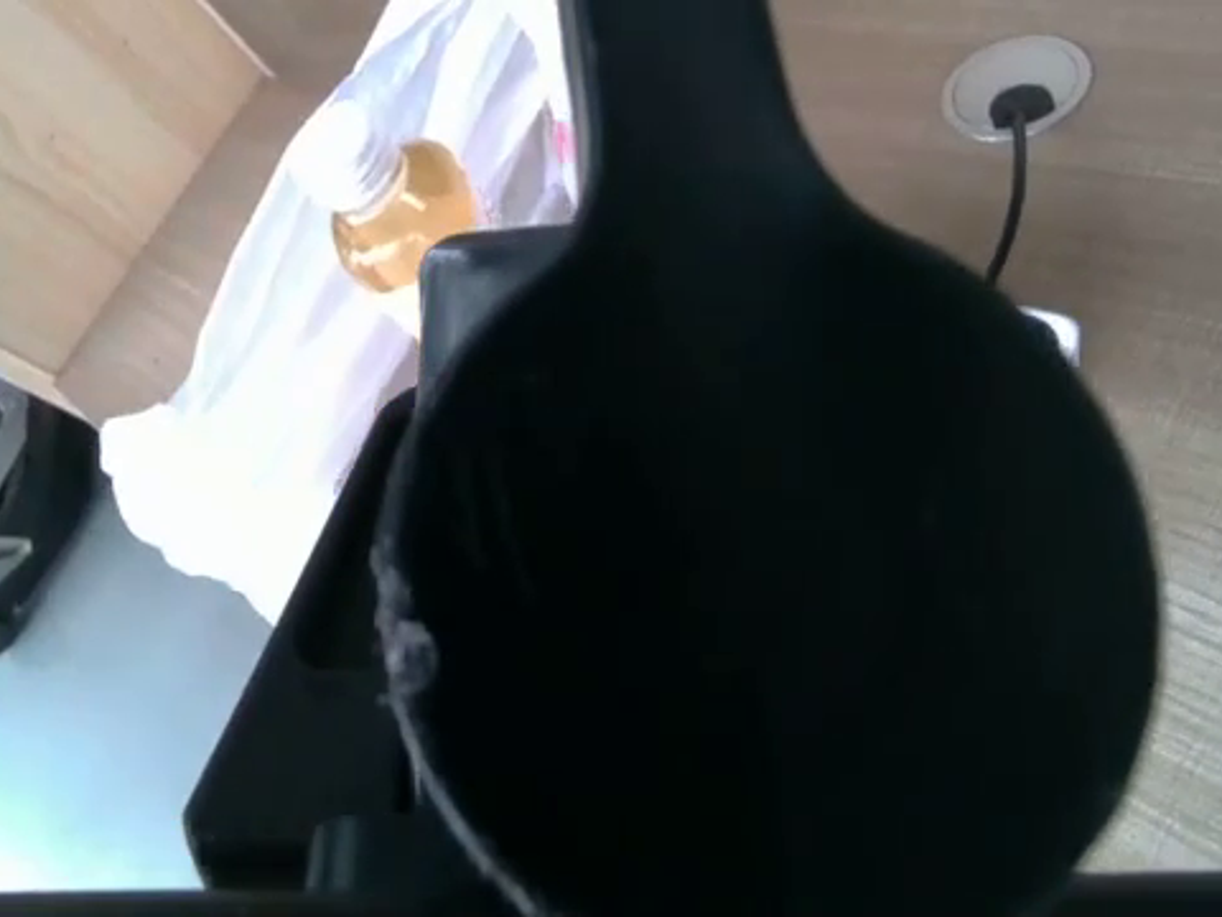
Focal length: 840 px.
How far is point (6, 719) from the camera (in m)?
1.599
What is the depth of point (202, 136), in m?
0.699
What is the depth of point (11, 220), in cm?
62.9
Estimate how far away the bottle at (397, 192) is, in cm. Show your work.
True span ≈ 6.0 cm
Endpoints: (337, 253), (441, 149)
Span in the image = sqrt((441 - 337)^2 + (253 - 149)^2) = 147 px
Distance = focal length * true span / span in the image = 840 * 6.0 / 147 = 34.3 cm
